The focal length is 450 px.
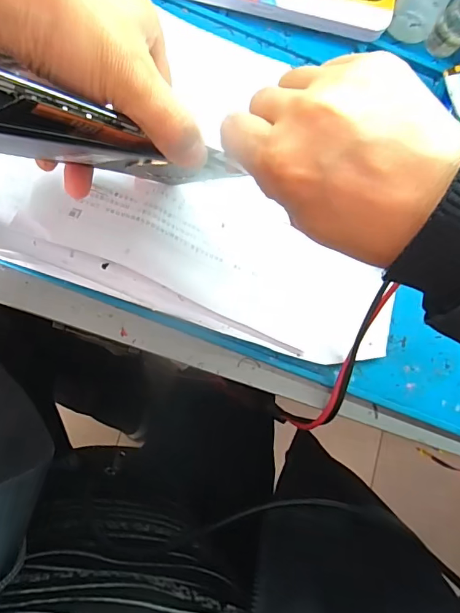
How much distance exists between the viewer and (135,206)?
29.6 cm

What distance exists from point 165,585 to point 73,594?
5.8 cm

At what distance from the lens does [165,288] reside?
29.2cm

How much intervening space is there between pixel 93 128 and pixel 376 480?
3.632 ft

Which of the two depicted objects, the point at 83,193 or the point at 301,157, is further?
the point at 83,193

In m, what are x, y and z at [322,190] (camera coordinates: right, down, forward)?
(0.037, -0.047, 0.181)

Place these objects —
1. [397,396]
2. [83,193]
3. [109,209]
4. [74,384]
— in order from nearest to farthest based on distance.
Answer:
1. [83,193]
2. [109,209]
3. [397,396]
4. [74,384]

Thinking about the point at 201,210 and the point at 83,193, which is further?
the point at 201,210

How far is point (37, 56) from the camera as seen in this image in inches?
6.48

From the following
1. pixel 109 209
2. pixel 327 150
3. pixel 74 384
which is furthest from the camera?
pixel 74 384

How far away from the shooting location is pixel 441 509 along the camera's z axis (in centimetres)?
118.3

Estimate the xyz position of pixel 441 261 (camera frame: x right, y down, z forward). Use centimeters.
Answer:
(8.5, -1.9, 18.6)

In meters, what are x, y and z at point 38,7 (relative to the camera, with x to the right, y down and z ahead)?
(-0.069, -0.109, 0.152)

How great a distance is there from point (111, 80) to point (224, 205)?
153mm

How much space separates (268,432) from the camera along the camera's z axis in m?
0.55

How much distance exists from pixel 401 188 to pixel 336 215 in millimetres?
26

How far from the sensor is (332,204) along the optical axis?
0.605ft

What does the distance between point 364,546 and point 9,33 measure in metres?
0.34

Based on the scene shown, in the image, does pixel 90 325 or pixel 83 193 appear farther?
pixel 90 325

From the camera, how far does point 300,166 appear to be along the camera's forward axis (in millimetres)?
178

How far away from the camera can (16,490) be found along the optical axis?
20.9cm

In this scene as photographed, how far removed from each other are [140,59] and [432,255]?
0.471 feet

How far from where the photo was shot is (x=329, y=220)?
7.52 inches
